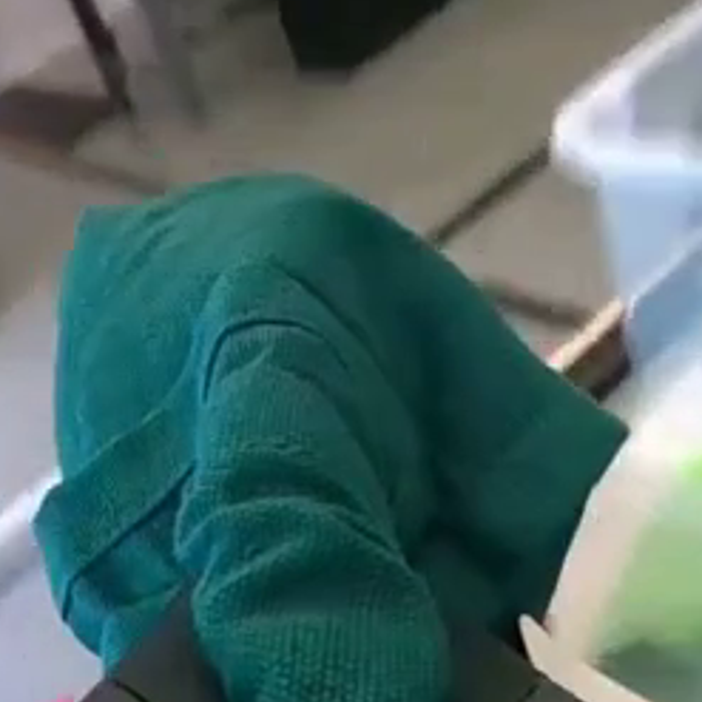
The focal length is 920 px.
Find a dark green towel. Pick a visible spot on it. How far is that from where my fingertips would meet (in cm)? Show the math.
Where the fingertips would meet: pixel (302, 613), depth ≈ 11.0 cm
Dark green towel: pixel (297, 504), depth ≈ 8.6 cm
Forward = object depth - fingertip depth = 8.6 - 11.0 = -2.4 cm
Right of the fingertips ≈ -0.3 cm
Down from the fingertips ≈ -1.4 cm
Total distance = √(forward² + right² + down²) = √((-2.4)² + (-0.3)² + (-1.4)²) = 2.8 cm
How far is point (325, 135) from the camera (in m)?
2.927
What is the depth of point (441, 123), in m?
2.666
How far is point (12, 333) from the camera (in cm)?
274.1
